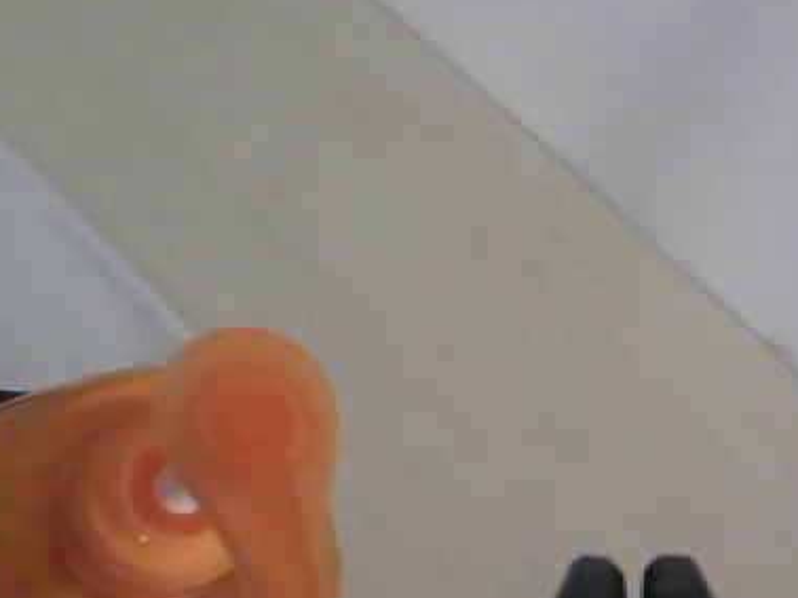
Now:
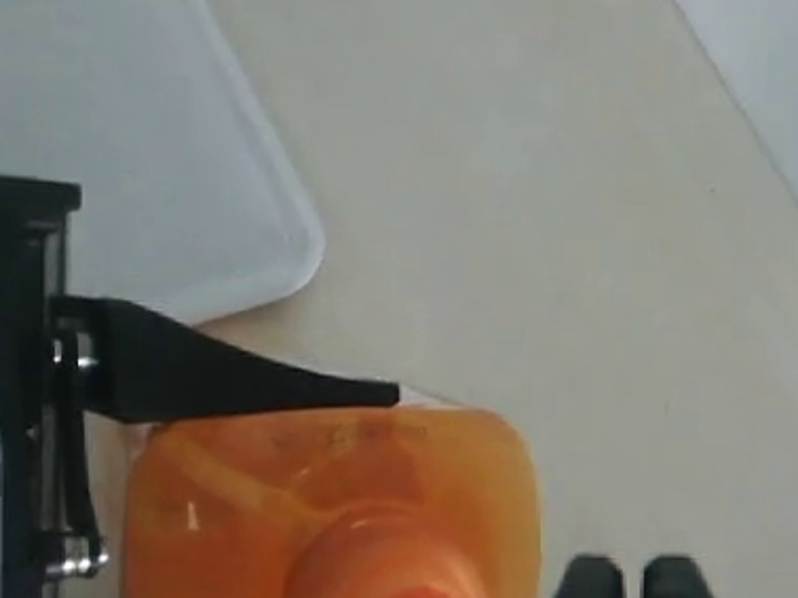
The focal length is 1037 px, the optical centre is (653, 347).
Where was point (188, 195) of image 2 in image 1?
[63, 336]
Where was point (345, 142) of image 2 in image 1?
[203, 261]
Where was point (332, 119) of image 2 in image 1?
[186, 244]
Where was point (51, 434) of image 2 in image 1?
moved
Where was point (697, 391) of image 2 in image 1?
[591, 407]
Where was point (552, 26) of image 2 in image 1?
[372, 126]
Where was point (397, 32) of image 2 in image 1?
[229, 158]
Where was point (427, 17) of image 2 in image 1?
[254, 141]
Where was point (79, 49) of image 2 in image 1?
out of view
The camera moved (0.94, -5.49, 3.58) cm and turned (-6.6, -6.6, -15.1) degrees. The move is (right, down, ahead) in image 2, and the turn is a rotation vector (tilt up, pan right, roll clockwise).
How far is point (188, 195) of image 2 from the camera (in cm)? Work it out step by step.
Match in image 1: (63, 336)
Lens distortion: small
Without the rotation = (63, 336) rotated by (6.6, 6.6, 15.1) degrees = (240, 88)
Parallax in y = 88 - 195 = -107 px
Pixels from centre = 88 - 347 = -259 px
Depth = (focal length * move down - pixels from centre * move ahead) / parallax = (1037 * (-5.49) - (-259) * 3.58) / (-107) = (-5693.13 - (-927.22)) / (-107) = -4765.91 / (-107) = 44.5 cm
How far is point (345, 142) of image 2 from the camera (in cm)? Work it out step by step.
Match in image 1: (203, 261)
Lens distortion: small
Without the rotation = (203, 261) rotated by (6.6, 6.6, 15.1) degrees = (381, 49)
Parallax in y = 49 - 142 = -93 px
Pixels from centre = 49 - 347 = -298 px
Depth = (focal length * move down - pixels from centre * move ahead) / parallax = (1037 * (-5.49) - (-298) * 3.58) / (-93) = (-5693.13 - (-1066.84)) / (-93) = -4626.29 / (-93) = 49.7 cm
